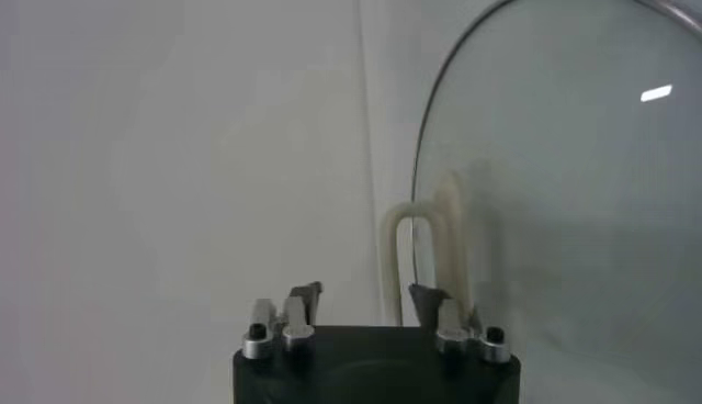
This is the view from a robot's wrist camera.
**Pick the farther one: pixel x=485, y=194 or pixel x=592, y=231.**
pixel x=485, y=194

**Pick the farther one: pixel x=678, y=62 or pixel x=363, y=69.**
pixel x=363, y=69

**Pick the farther one: pixel x=61, y=344 or pixel x=400, y=142.**
pixel x=61, y=344

**What's the distance from my viewpoint to pixel x=55, y=282? Use inches. Digits only.**
19.6

**Between pixel x=363, y=69 and pixel x=678, y=62, what's the distance? Use inches. Digits only.**
18.2

